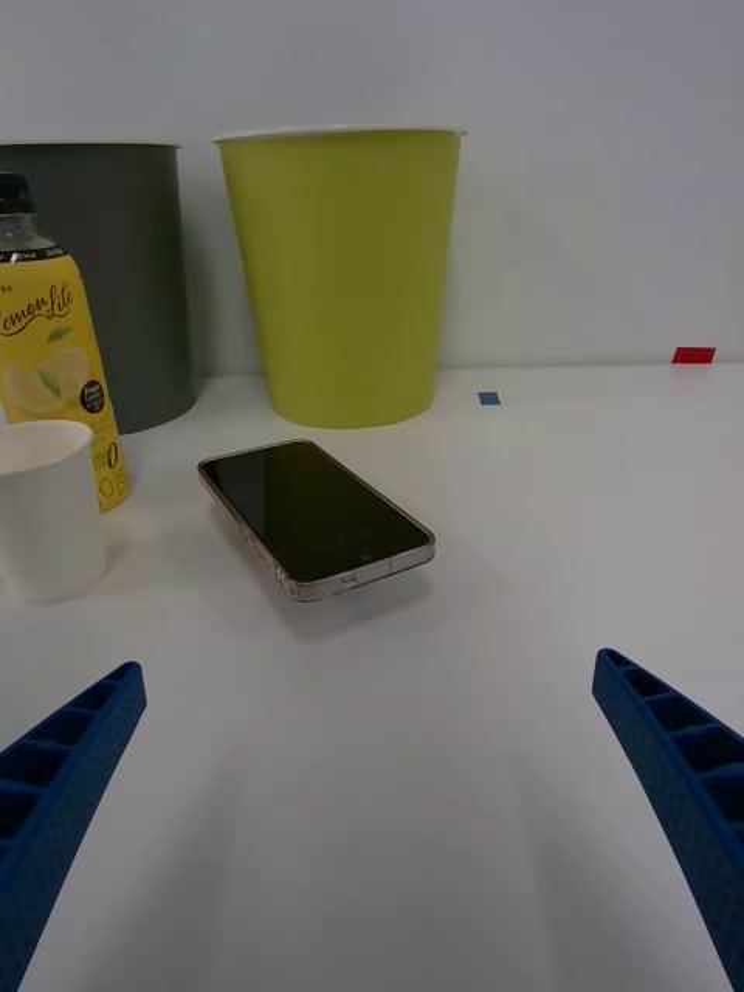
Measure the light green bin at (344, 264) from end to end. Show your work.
Real size ≈ 22.8 cm
Edge pixels: (339, 129), (339, 427)
Size in the image = 427 - 129 = 298 px
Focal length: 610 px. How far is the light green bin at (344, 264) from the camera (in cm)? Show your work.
Depth = focal length * real size / size in the image = 610 * 22.8 / 298 = 46.7 cm
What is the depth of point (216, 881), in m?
0.195
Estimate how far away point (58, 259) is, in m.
0.350
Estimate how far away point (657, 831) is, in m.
0.205
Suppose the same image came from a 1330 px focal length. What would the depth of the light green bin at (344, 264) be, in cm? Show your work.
Depth = focal length * real size / size in the image = 1330 * 22.8 / 298 = 101.8 cm
